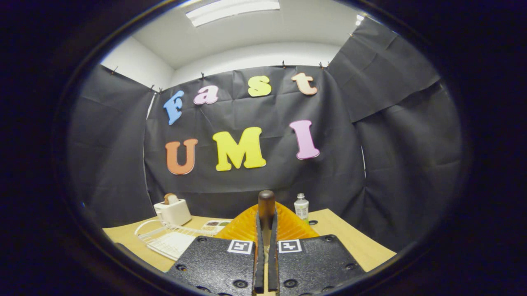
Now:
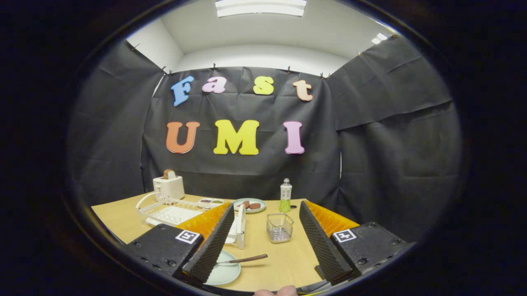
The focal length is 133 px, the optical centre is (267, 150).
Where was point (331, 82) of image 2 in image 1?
[333, 69]
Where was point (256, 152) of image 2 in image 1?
[263, 163]
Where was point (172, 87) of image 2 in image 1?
[164, 105]
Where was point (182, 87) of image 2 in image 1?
[173, 103]
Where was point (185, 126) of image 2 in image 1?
[183, 145]
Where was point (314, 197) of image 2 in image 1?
[338, 204]
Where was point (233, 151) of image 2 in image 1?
[237, 165]
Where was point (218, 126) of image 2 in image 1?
[216, 139]
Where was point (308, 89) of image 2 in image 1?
[309, 82]
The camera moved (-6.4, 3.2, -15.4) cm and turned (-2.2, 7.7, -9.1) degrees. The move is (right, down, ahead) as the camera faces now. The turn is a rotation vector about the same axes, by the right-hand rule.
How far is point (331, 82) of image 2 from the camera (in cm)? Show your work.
In image 1: (333, 69)
Lens distortion: too large to triangulate
Depth ≈ 111.5 cm
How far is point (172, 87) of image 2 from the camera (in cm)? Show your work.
In image 1: (164, 105)
Lens distortion: too large to triangulate
Depth ≈ 93.3 cm
